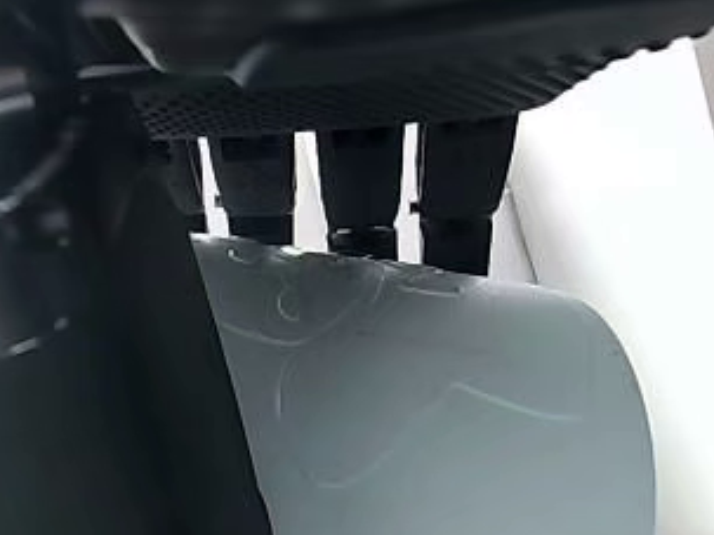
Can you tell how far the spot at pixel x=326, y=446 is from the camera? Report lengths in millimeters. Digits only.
90
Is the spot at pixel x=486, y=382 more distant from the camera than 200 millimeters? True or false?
False
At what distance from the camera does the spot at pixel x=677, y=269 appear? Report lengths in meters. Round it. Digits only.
0.34
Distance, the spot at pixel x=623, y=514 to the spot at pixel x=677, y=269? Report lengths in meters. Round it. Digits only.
0.26
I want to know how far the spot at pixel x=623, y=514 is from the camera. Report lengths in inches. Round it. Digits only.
4
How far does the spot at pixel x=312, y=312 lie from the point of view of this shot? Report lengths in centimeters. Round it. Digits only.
10
